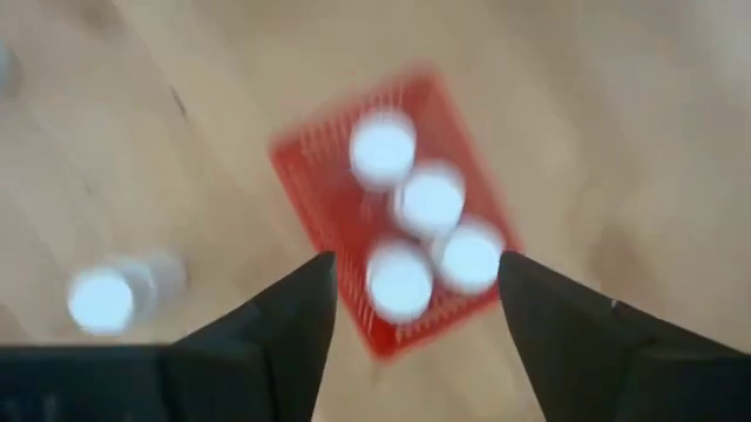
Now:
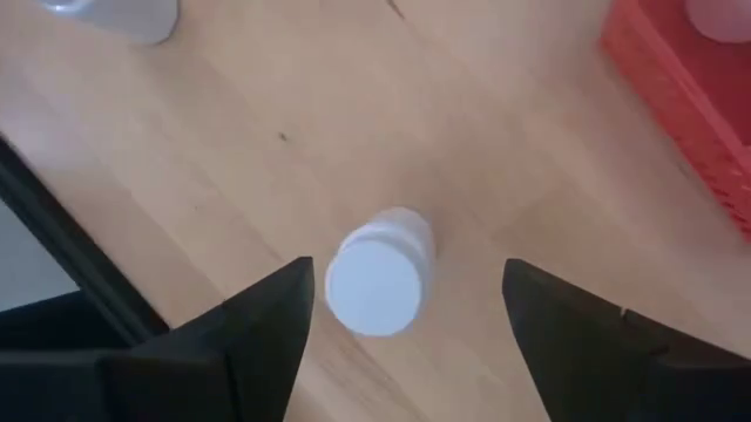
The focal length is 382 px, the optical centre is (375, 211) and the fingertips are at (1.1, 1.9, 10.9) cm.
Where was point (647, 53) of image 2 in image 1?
[287, 180]
